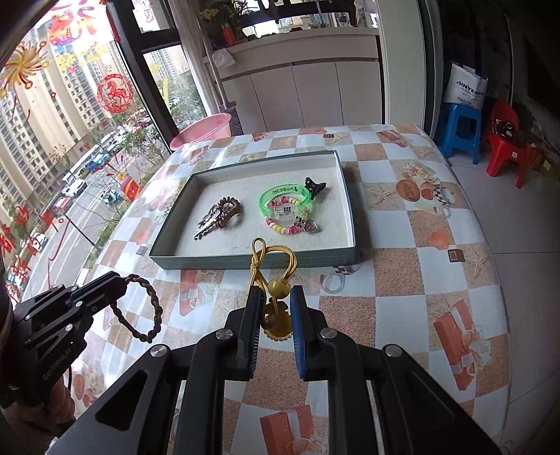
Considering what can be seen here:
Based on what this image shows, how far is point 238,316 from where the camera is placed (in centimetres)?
9.4

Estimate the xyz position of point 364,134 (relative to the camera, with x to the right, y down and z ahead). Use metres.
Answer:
(0.207, -0.239, 0.419)

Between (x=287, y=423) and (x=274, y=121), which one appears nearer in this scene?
(x=287, y=423)

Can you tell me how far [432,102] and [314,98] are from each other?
0.809 metres

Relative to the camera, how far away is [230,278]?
0.274 meters

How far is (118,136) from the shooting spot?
0.805 m

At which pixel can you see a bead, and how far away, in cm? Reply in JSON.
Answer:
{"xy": [277, 288], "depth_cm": 12.3}

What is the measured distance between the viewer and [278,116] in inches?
54.89

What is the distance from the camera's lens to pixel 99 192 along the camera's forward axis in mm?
765

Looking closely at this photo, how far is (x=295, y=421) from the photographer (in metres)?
0.151

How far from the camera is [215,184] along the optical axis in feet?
1.377

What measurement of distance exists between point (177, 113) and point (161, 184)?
104.8 cm

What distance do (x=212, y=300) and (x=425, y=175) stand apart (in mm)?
391

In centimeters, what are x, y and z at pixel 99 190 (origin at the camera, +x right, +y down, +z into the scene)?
(-84.0, -23.4, 76.0)

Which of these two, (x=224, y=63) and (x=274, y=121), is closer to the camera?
(x=224, y=63)

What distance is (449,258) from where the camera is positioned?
0.672 feet

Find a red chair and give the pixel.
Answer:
[508, 147]

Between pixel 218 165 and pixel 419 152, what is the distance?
1.462ft

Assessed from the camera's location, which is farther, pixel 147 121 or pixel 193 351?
pixel 147 121

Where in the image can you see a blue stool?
(459, 131)
